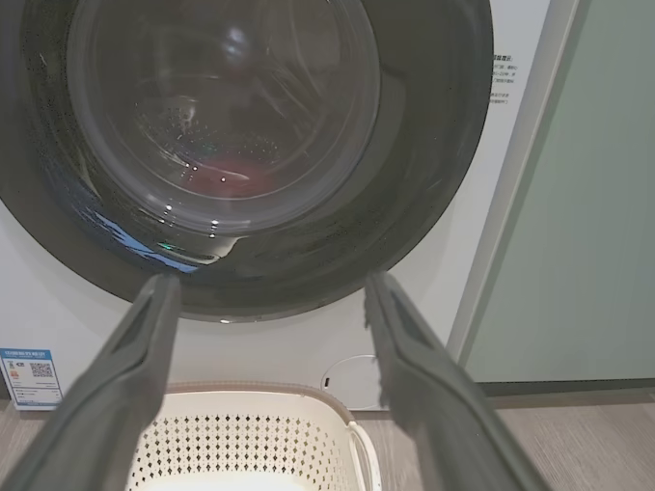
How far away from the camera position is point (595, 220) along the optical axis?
1.946 feet

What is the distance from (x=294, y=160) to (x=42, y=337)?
1.292ft

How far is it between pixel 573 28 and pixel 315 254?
337 millimetres

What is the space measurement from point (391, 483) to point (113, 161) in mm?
544

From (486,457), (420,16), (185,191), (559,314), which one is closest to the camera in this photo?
(486,457)

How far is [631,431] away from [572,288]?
322 millimetres

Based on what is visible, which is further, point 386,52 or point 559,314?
point 559,314

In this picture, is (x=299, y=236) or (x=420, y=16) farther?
(x=299, y=236)

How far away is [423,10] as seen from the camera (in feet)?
1.347

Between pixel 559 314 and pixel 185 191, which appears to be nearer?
pixel 185 191

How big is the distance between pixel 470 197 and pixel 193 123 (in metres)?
0.313

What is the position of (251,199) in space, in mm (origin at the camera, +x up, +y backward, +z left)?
(53, -532, 87)

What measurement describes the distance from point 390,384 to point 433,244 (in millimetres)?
495

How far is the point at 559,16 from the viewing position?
456 millimetres

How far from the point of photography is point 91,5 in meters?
0.401

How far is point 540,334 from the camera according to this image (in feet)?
2.254

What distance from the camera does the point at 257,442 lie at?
61.4 centimetres

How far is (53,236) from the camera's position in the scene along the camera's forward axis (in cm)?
47.4

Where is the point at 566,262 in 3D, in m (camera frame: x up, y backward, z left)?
(-0.021, -0.624, -0.299)

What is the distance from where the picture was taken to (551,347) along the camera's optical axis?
706 millimetres

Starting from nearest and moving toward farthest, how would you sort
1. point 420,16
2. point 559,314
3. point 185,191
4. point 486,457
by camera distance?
point 486,457, point 420,16, point 185,191, point 559,314

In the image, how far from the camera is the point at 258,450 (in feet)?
2.028

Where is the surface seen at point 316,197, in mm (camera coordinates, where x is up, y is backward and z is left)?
(54, -526, 13)
